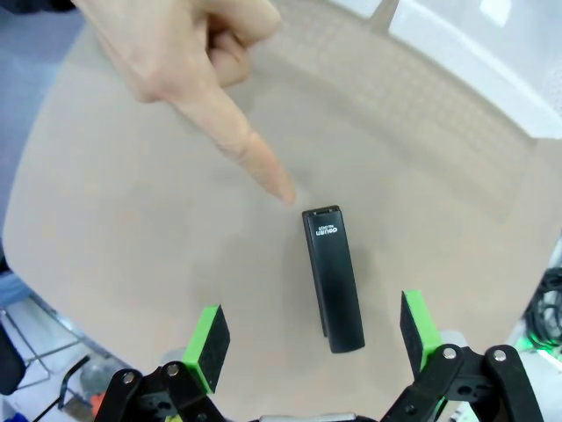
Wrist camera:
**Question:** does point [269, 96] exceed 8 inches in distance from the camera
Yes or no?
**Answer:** yes

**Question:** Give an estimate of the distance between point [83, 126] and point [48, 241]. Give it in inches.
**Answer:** about 5.3 inches

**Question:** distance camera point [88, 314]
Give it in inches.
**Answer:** about 11.7 inches

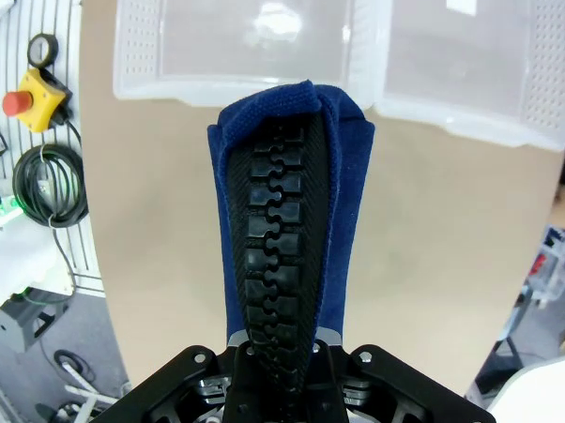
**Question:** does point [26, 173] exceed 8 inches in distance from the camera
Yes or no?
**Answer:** yes

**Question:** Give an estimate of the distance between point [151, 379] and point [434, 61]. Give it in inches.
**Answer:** about 13.8 inches

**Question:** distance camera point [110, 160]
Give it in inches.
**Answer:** about 13.8 inches

